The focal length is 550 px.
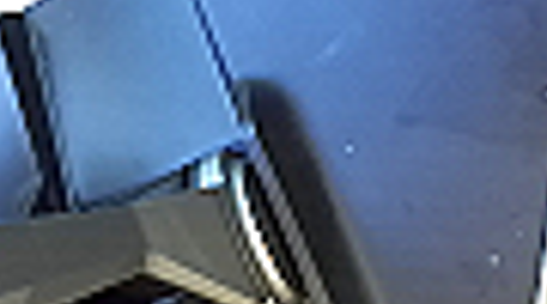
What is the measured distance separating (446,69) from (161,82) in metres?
0.231

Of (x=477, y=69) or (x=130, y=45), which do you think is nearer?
(x=477, y=69)

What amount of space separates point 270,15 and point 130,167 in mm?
177

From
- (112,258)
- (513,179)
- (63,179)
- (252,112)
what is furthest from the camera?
(63,179)

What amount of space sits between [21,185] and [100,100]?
109 mm

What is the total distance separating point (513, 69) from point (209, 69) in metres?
0.219

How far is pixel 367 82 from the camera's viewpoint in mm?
404

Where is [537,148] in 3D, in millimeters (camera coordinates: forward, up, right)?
(371, 1, 164)

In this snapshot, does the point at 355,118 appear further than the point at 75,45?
No

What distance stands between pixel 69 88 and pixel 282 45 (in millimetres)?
226

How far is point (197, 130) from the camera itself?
0.453m

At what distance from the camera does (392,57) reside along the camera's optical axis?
1.325ft

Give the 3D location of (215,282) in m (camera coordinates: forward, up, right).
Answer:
(0.284, -0.069, -0.030)

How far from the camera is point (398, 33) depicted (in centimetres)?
40.6

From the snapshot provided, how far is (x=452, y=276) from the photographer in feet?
1.199

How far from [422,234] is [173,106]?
22.8 centimetres

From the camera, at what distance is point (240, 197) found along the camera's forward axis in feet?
1.084

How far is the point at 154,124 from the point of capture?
18.80 inches

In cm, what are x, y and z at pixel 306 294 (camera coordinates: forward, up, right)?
(35.6, -9.3, 2.1)

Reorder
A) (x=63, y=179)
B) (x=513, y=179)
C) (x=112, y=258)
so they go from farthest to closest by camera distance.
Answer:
1. (x=63, y=179)
2. (x=513, y=179)
3. (x=112, y=258)

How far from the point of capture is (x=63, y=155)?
0.506 m

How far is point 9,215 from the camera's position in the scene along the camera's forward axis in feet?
1.586
